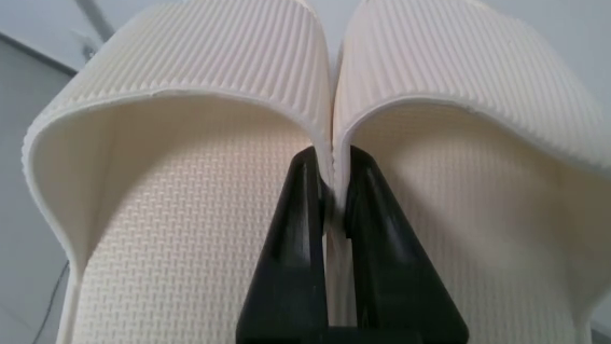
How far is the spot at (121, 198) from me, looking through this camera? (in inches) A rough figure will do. 6 inches
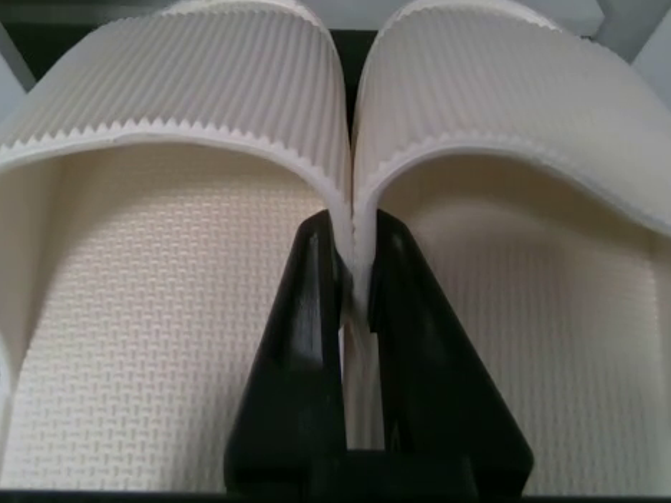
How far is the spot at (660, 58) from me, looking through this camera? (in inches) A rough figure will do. 8 inches
